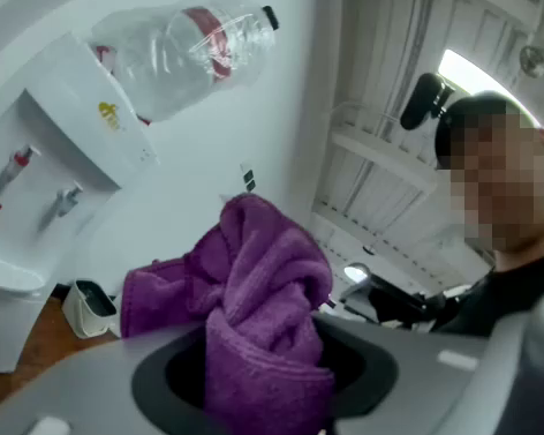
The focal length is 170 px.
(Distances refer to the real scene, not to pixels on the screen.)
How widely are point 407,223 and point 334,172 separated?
1.559 m

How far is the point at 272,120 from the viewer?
4.110 ft

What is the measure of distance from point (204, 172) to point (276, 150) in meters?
0.770

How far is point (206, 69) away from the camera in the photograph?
0.979 ft

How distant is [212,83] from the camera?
344mm

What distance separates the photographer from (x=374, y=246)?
3399 millimetres

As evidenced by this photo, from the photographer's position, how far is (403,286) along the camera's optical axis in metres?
3.438

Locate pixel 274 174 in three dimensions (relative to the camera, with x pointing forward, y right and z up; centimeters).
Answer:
(175.6, 3.3, 43.8)

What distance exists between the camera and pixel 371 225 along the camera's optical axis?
3358 mm

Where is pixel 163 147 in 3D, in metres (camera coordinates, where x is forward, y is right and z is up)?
(0.691, -0.501, 0.340)

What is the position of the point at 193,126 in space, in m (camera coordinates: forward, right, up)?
(0.764, -0.385, 0.466)

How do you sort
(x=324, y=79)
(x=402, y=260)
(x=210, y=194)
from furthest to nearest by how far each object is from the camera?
(x=402, y=260) > (x=324, y=79) > (x=210, y=194)

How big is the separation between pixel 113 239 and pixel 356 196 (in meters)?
3.448

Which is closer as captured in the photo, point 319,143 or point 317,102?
point 317,102

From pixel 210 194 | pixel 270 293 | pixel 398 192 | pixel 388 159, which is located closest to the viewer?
pixel 270 293

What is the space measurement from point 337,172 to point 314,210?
3.628ft

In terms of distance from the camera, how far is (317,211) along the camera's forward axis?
3.841m

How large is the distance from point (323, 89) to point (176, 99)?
5.870ft

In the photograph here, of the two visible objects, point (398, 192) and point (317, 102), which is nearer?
point (317, 102)

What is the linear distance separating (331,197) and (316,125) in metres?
1.970

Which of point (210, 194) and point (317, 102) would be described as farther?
point (317, 102)

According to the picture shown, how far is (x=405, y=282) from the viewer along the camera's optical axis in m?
3.300

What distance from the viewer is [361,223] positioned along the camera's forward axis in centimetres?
353.2
